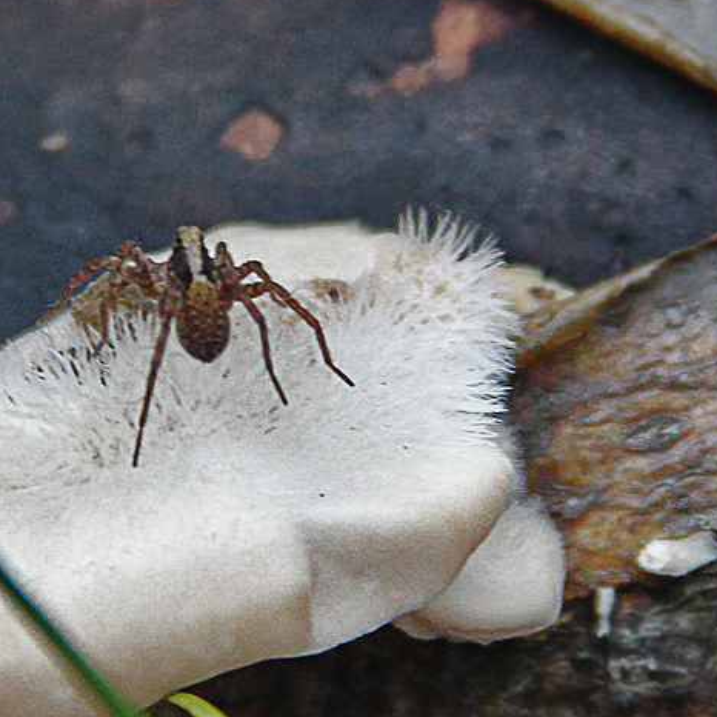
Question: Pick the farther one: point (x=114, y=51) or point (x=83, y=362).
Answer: point (x=114, y=51)

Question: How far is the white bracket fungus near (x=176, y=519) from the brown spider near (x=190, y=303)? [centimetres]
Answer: 1.0 cm

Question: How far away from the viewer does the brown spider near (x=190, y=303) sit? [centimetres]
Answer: 7.6 cm

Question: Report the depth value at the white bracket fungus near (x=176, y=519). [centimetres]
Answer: 7.5 cm

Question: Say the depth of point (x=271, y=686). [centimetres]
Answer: 8.6 cm

